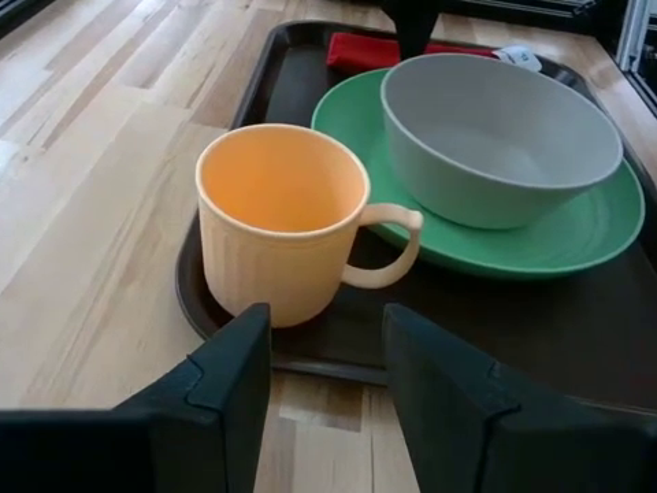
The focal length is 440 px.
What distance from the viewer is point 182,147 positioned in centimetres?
36.9

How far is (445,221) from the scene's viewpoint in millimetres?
330

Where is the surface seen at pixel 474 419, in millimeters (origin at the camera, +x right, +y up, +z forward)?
(21, -25, 66)

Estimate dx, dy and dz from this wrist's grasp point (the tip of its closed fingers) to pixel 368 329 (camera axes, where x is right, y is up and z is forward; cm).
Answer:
(2.3, -3.1, 16.5)

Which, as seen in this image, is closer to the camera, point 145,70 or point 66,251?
point 66,251

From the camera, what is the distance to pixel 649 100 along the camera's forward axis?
554 millimetres

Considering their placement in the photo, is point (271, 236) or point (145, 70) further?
point (145, 70)

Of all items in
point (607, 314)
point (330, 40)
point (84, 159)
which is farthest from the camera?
point (330, 40)

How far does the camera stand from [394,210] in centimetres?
23.0

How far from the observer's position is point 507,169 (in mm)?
387

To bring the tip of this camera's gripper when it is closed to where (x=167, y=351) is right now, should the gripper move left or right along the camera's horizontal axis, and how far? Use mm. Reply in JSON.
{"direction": "left", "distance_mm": 93}

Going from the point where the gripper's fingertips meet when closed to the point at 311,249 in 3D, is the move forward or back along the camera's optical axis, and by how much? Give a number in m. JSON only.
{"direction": "forward", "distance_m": 0.092}

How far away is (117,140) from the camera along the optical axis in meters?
0.363

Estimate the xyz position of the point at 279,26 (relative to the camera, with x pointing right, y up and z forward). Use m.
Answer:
(-0.056, 0.252, 0.505)

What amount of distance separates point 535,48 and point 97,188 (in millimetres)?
585

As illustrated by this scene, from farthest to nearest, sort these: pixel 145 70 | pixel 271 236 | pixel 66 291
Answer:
pixel 145 70
pixel 66 291
pixel 271 236

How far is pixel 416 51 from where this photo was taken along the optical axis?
17.53 inches

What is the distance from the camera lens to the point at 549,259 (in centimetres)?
32.2

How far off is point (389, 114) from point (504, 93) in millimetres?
145

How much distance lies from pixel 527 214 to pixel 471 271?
0.196ft

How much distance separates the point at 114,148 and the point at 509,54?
0.432 meters

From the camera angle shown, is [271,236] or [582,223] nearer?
[271,236]

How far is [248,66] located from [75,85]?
0.176 m

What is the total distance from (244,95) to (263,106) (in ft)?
0.067

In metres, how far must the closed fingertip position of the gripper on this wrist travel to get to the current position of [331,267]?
0.116

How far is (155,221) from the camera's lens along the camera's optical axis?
31.0cm

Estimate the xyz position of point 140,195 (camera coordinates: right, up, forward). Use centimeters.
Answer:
(-14.2, 3.9, 32.4)
